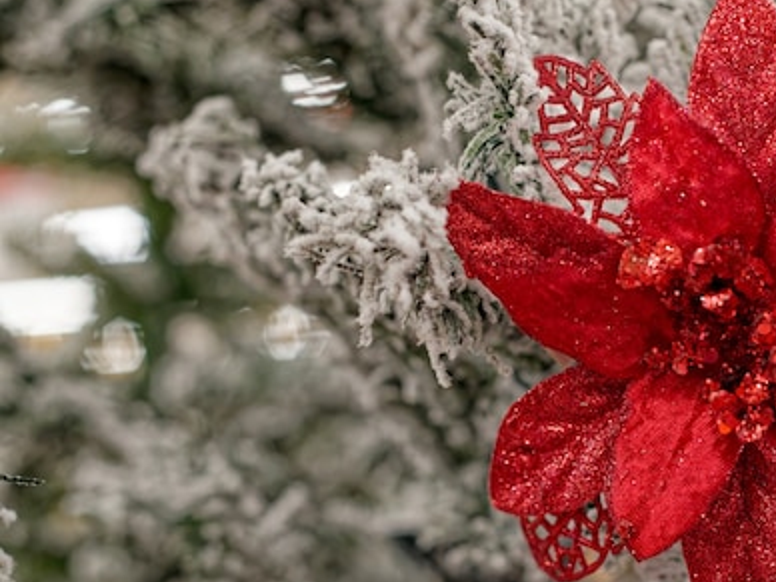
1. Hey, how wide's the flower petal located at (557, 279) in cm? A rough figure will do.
3 cm
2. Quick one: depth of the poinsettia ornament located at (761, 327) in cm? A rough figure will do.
38 cm
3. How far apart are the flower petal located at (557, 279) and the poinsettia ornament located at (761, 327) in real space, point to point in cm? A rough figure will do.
5 cm
